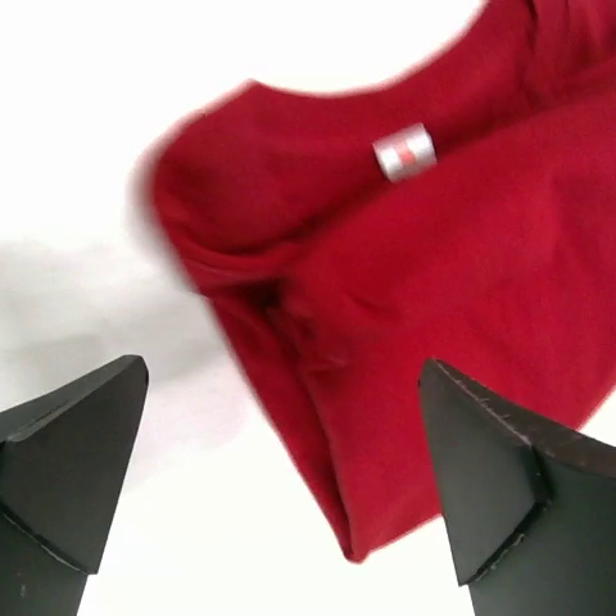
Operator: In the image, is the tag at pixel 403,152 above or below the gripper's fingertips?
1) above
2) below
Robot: 1
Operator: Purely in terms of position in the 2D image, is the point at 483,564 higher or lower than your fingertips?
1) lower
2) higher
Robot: 1
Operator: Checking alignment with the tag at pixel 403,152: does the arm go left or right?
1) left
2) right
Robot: 2
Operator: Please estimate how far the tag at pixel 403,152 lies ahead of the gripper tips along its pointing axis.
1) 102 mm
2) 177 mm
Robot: 1
